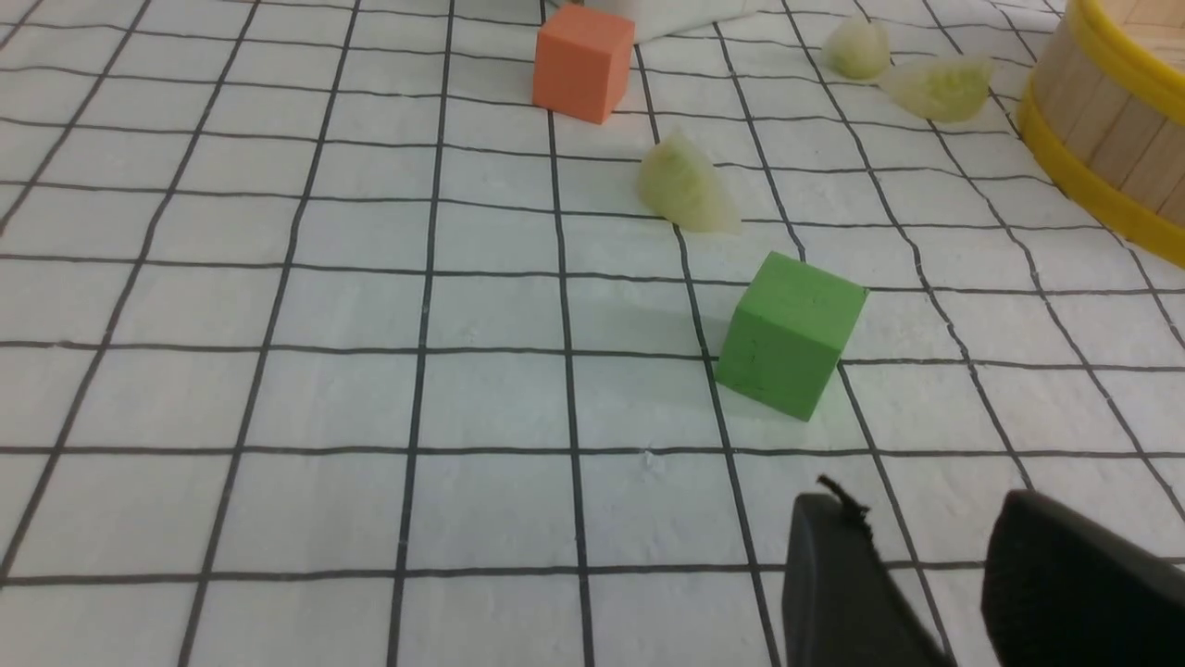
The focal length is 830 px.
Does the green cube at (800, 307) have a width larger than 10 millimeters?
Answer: Yes.
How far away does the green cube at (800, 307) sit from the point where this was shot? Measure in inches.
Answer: 10.2 inches.
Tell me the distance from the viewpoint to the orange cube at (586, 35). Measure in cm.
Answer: I'd estimate 36.8 centimeters.
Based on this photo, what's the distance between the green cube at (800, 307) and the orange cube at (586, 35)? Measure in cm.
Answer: Looks like 17.8 centimeters.
